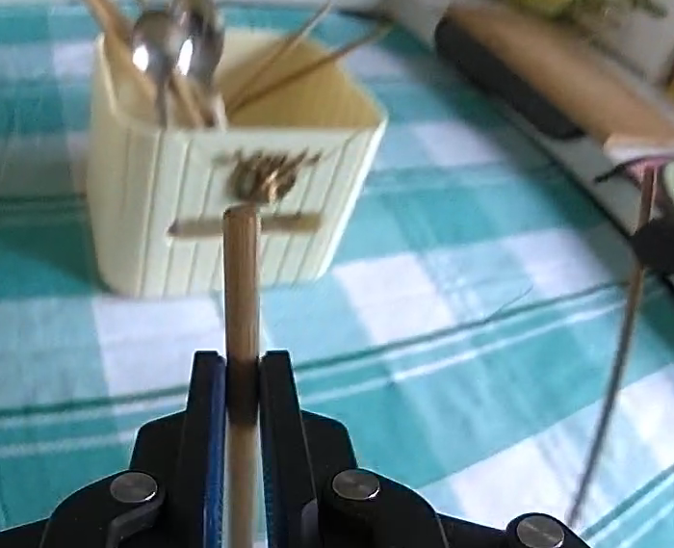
I want the depth gap: how far behind pixel column 201, row 143 is pixel column 518, row 456? Reply in plain English.

Depth difference is 2.9 in.

Could you estimate how far pixel column 503, row 481 is from the camera? Reply in plain English.

Looks like 13.6 in.

closer to camera: pixel column 457, row 435 or pixel column 624, row 56? Reply in plain English.

Pixel column 457, row 435.

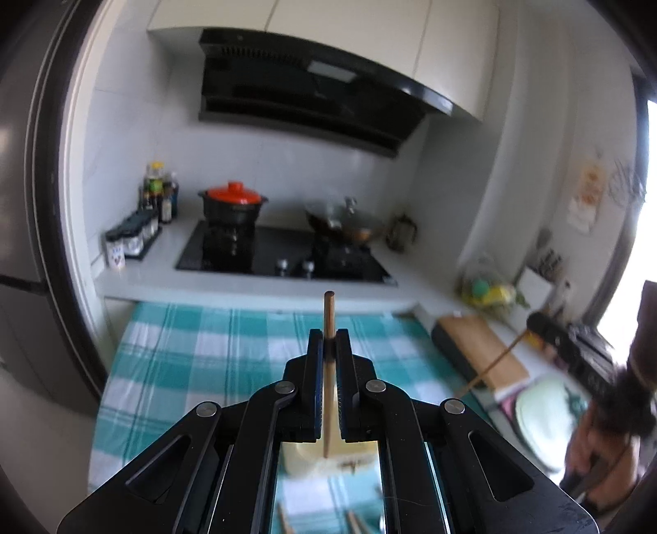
Could you estimate how far pixel column 478, row 403 is from the camera? Reply in plain English.

Looks like 20.9 in.

closer to camera: pixel column 375, row 227 or pixel column 471, row 400? Reply in plain English.

Pixel column 471, row 400.

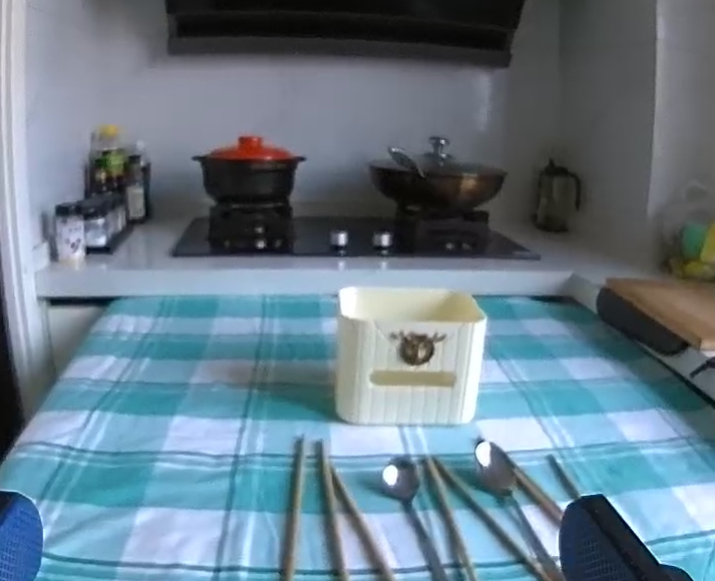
Could you estimate how far pixel column 175, row 52 is from the camera? Reply in plain English.

Looks like 56.9 in.

closer to camera: pixel column 217, row 232 or pixel column 59, row 387? Reply in plain English.

Pixel column 59, row 387.

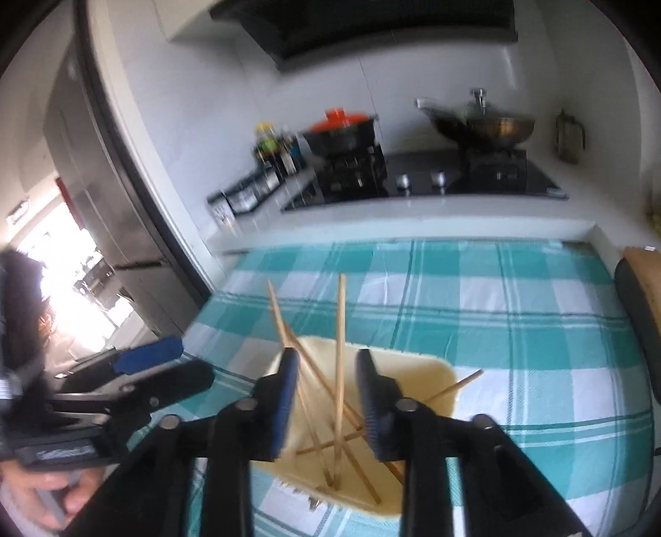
Could you estimate how far pixel column 376, row 178 is from the camera? Reply in plain English.

Looks like 28.0 in.

closer to camera: pixel column 275, row 89 or pixel column 204, row 283? Reply in plain English.

Pixel column 204, row 283.

